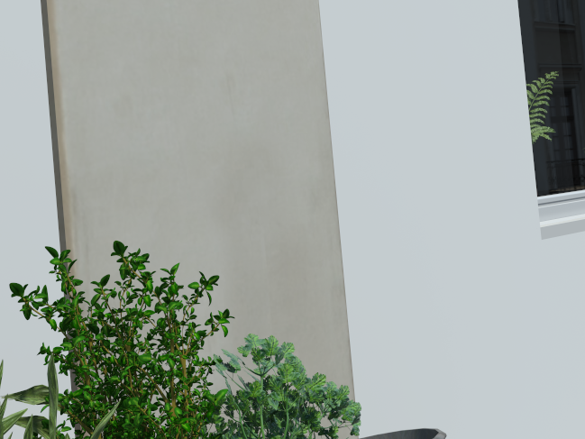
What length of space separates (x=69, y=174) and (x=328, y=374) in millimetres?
742

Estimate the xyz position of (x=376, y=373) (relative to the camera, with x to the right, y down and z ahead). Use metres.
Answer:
(0.21, 0.38, 2.03)

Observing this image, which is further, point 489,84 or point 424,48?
point 489,84

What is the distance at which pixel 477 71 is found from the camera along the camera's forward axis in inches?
89.5

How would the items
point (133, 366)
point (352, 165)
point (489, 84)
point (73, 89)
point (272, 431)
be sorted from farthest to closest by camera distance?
point (489, 84)
point (352, 165)
point (73, 89)
point (272, 431)
point (133, 366)

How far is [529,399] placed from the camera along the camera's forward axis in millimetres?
2383

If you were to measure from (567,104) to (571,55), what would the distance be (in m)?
0.18

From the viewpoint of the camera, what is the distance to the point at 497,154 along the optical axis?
2.32 metres

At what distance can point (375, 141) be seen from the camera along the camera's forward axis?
6.69ft

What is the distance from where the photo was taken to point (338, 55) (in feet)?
6.46

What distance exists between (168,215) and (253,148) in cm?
25

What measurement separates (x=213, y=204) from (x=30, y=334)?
0.43m

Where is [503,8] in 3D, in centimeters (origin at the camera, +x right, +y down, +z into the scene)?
(64, -64, 235)

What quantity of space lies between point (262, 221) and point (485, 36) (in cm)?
101

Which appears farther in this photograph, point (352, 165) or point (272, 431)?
point (352, 165)

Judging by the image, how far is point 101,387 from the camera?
620mm

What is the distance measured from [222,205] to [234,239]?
8 centimetres

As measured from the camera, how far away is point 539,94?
266cm

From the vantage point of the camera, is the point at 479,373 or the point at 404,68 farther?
the point at 479,373

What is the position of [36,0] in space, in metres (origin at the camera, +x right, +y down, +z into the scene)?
(-0.50, -0.43, 1.53)

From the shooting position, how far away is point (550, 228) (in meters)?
2.46

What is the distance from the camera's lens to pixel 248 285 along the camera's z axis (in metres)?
1.70

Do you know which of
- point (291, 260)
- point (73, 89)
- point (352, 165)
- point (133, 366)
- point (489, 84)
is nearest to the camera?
point (133, 366)
